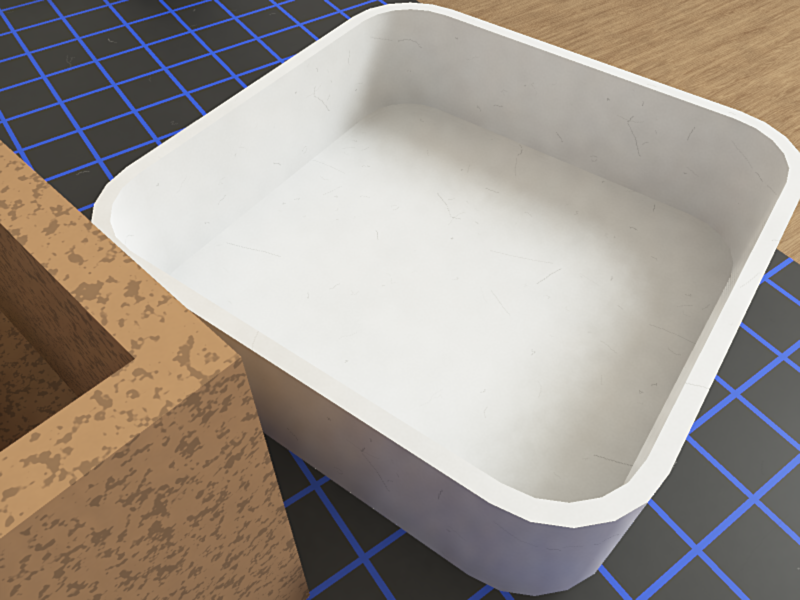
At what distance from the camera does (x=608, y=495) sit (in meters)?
0.159

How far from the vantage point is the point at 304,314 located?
10.03 inches

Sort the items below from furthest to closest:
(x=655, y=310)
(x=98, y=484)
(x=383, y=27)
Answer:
(x=383, y=27) > (x=655, y=310) > (x=98, y=484)

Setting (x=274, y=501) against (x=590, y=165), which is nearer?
(x=274, y=501)

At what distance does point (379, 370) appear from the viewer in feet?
0.785

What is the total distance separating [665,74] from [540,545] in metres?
1.626

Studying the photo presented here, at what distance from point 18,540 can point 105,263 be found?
4.5 centimetres

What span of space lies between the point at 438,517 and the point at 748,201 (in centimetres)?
18.0

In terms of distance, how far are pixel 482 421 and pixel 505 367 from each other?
24 millimetres

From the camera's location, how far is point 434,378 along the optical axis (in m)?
0.238

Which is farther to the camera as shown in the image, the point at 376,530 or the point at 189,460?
the point at 376,530

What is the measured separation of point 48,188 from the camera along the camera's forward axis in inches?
4.88

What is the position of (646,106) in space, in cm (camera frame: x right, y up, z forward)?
(10.0, 7.8, 27.3)

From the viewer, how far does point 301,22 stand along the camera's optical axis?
1.304 feet

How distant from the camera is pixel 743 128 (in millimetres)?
255

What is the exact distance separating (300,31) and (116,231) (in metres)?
0.219

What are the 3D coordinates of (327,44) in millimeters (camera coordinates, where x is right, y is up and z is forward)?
(-31, 108, 284)

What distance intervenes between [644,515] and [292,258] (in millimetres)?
159

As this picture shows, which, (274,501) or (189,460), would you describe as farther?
(274,501)

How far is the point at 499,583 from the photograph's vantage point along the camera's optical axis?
0.628 feet

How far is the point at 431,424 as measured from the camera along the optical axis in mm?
226

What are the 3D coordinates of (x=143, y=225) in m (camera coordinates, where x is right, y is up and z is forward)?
(-0.092, 0.027, 0.241)

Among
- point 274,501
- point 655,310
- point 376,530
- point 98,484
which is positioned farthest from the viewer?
point 655,310
